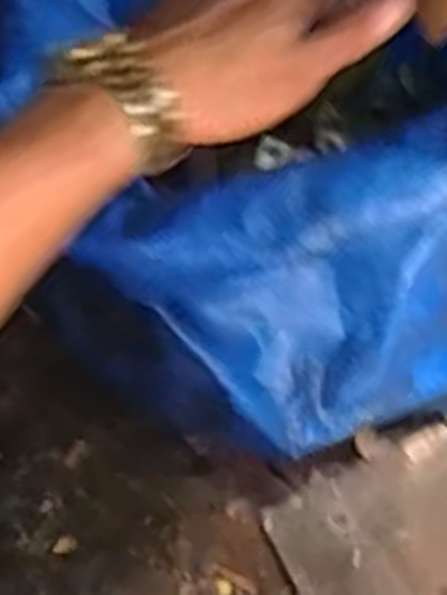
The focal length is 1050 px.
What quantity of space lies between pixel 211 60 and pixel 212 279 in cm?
18.1

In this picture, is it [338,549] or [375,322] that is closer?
[375,322]

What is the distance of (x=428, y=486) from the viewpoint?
0.816 m

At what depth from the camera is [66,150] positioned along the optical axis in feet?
1.405

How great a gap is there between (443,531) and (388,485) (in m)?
0.056

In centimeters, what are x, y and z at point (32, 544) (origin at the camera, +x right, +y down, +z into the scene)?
(-14.5, 19.0, 81.3)

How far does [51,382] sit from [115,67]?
51.5 cm

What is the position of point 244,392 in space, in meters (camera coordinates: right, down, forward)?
(0.014, 0.061, 0.677)

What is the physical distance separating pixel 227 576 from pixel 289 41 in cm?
46.1

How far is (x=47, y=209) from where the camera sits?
433mm

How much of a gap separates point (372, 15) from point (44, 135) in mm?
160

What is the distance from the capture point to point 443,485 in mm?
816

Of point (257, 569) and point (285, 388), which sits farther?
point (257, 569)

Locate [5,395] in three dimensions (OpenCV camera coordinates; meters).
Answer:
(-0.183, 0.083, 0.904)

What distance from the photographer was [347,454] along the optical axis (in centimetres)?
82.9

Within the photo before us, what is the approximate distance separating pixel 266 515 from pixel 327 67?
429mm

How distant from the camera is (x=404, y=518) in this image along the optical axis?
2.638 feet

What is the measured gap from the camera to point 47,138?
426 millimetres

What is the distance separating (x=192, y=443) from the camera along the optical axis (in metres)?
0.836

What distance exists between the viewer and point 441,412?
842mm
